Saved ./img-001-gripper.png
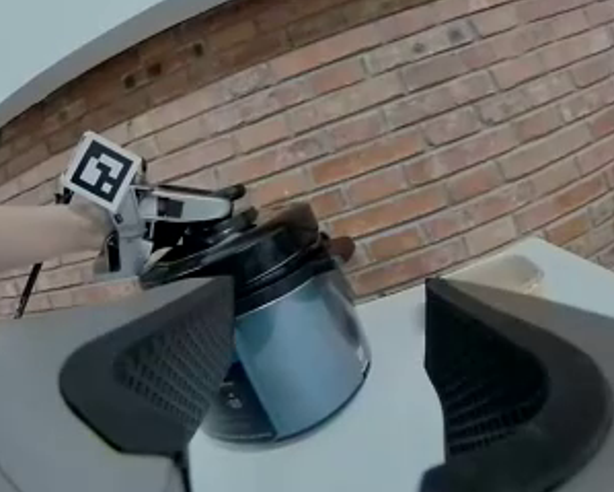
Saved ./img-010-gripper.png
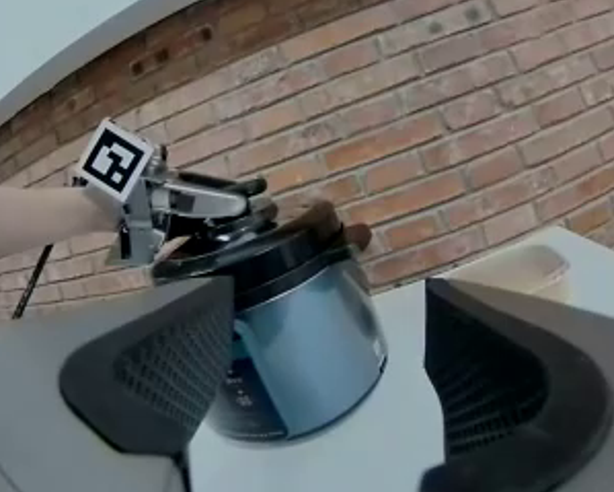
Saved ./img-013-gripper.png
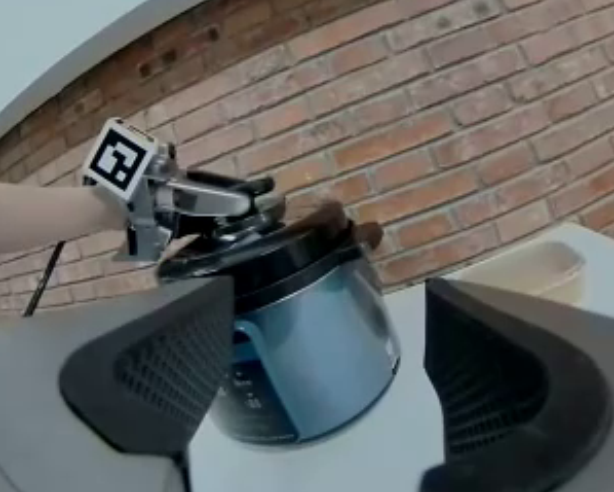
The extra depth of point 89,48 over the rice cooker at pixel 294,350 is 18.4 cm.
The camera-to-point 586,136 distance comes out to 44.0 cm.
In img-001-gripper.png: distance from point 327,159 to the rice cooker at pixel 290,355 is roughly 37.7 cm
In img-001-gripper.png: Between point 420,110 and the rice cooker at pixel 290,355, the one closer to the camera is the rice cooker at pixel 290,355.
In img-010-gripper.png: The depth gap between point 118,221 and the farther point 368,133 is 21.2 cm.
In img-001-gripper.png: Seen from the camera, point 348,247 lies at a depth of 40.6 cm.
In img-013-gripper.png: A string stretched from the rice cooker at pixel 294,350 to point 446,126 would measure 44.2 cm.
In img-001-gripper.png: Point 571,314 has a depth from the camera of 7.5 cm.
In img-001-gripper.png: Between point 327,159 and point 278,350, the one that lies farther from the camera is point 327,159.
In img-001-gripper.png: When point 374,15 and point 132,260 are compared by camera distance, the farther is point 374,15.
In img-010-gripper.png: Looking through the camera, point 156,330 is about 8.5 cm away.
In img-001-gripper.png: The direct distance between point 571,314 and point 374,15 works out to 62.6 cm.
